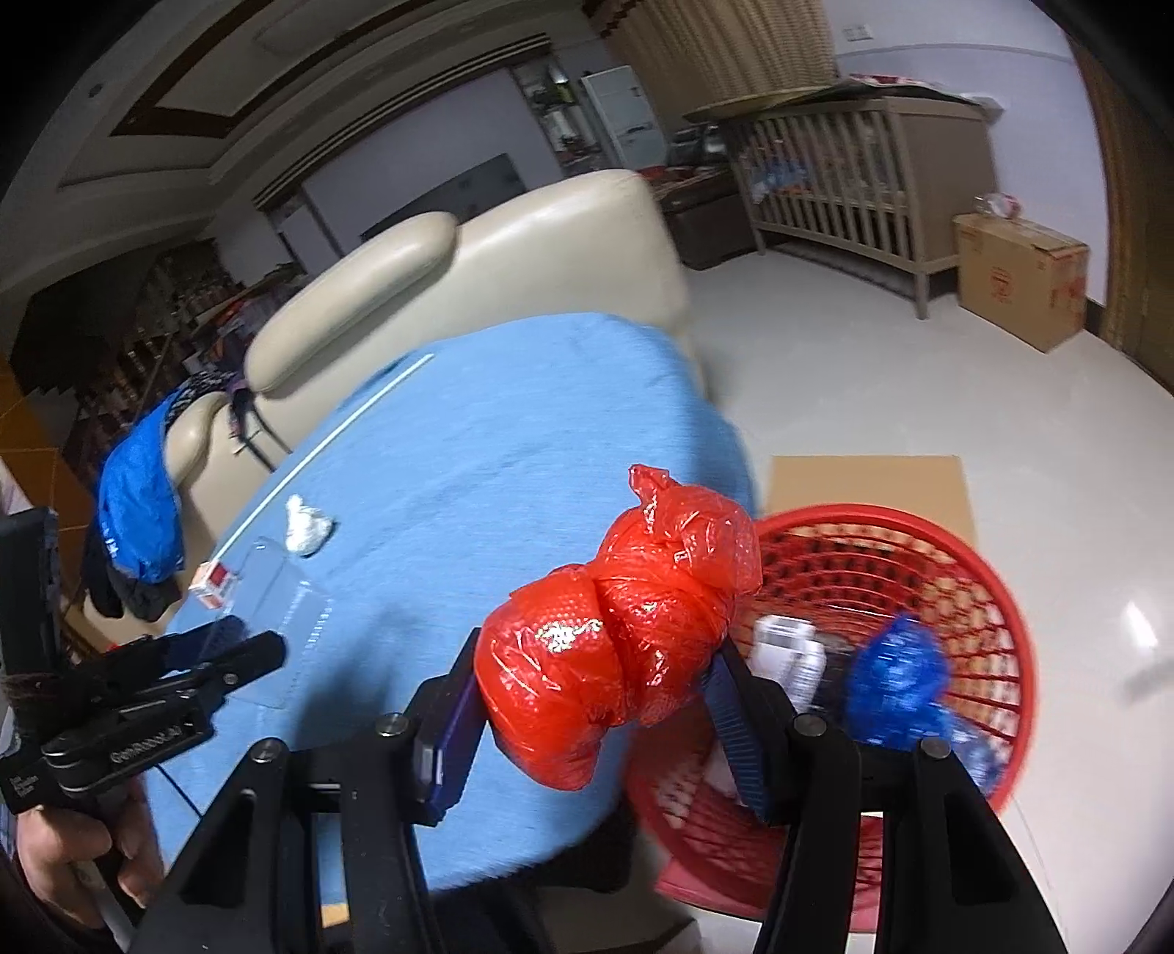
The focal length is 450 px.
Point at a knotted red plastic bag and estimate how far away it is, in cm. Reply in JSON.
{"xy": [605, 643], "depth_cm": 9.1}
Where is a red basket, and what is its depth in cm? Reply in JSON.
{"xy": [845, 568], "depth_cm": 28.5}
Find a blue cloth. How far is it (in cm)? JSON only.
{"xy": [483, 475], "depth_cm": 37.0}
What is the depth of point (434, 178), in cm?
334.9
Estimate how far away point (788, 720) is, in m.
0.074
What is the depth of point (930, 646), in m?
0.195
